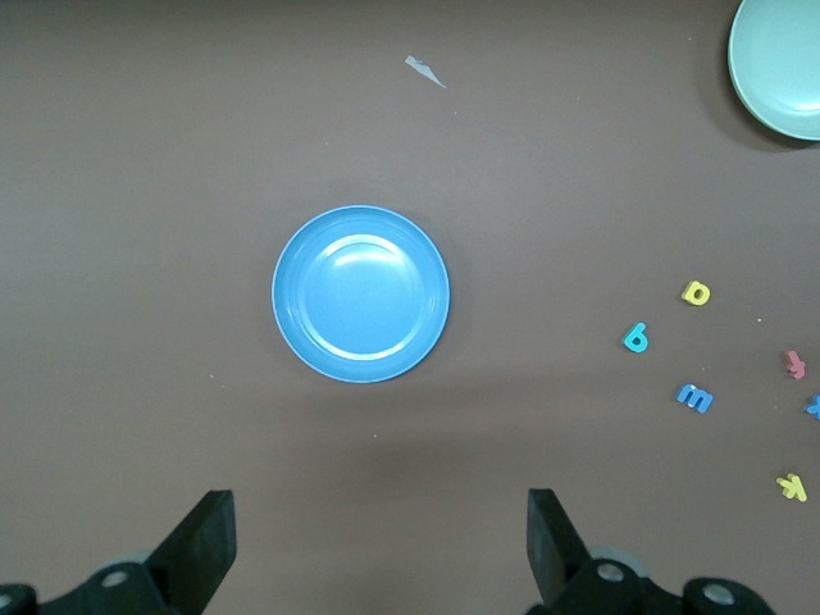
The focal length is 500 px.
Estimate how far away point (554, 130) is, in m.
0.556
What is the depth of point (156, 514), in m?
0.603
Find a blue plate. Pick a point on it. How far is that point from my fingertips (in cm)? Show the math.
Where the fingertips would meet: at (382, 500), depth ≈ 16.4 cm
Blue plate: at (360, 291), depth ≈ 56.8 cm
Ahead = object depth - fingertip depth = 56.8 - 16.4 = 40.4 cm
Right of the fingertips ≈ -5.1 cm
Down from the fingertips ≈ -8.7 cm
Distance = √(ahead² + right² + down²) = √(40.4² + (-5.1)² + (-8.7)²) = 41.6 cm
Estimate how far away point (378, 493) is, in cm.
59.3
